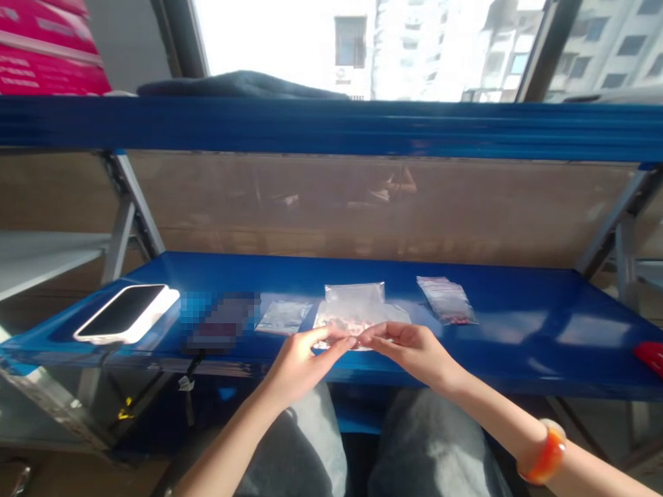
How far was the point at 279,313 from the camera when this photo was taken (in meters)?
0.516

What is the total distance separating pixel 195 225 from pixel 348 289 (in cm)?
124.5

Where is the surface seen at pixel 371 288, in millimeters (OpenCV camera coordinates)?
(47, 61, 324)

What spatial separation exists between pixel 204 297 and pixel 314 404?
12.60 inches

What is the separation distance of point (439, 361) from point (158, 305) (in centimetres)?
47.8

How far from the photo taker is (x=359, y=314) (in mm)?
512

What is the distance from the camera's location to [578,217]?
1.019 metres

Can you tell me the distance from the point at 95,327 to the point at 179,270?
0.378 meters

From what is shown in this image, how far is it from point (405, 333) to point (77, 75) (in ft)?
1.630

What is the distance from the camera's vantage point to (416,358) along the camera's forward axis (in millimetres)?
278

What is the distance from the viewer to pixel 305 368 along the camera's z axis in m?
0.286

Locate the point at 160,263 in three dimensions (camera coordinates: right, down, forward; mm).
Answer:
(-471, 55, 806)

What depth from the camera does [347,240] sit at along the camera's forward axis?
4.519ft

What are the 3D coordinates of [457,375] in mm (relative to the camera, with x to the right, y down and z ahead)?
(121, 161, 263)

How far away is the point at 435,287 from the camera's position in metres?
0.574

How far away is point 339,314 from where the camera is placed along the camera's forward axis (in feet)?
1.718

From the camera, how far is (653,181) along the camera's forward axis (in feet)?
1.768

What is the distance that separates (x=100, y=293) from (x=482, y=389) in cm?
73.3
